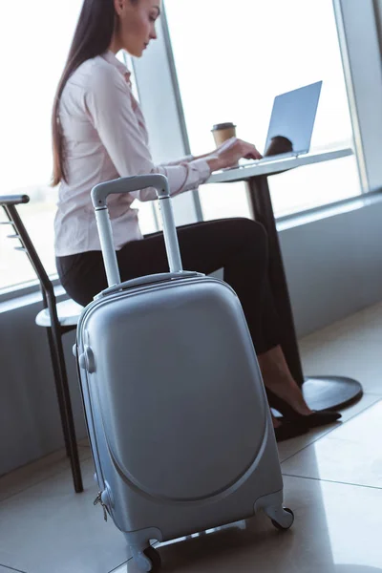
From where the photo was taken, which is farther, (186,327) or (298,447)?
(298,447)

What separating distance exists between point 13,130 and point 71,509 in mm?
1235

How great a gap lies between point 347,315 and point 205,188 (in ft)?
2.76

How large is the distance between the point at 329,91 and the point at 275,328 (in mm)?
1966

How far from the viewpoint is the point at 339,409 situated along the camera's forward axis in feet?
7.29

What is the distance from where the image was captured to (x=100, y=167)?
2033 mm

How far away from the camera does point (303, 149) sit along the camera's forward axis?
2115 millimetres

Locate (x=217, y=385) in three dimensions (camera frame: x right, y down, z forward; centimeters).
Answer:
(5, 18, 146)

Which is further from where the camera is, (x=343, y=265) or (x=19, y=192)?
(x=343, y=265)

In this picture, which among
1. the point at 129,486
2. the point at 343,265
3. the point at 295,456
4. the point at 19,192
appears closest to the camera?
the point at 129,486

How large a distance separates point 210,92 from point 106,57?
1.17 metres

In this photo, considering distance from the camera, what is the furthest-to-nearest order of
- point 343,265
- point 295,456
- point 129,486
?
point 343,265 → point 295,456 → point 129,486

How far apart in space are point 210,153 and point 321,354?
1017 mm

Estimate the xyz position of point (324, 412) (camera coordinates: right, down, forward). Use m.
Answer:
(0.36, 0.33, 2.15)

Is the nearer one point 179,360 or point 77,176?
point 179,360

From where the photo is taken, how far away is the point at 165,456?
1.42 metres

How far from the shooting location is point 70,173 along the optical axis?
2061 millimetres

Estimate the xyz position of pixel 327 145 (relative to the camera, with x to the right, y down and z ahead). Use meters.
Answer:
(0.63, -0.66, 3.76)

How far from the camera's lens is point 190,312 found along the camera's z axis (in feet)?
4.79

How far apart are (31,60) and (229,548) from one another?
1.72 m

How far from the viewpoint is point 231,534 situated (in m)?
1.59

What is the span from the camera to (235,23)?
3287 mm

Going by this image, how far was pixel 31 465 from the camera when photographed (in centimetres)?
229
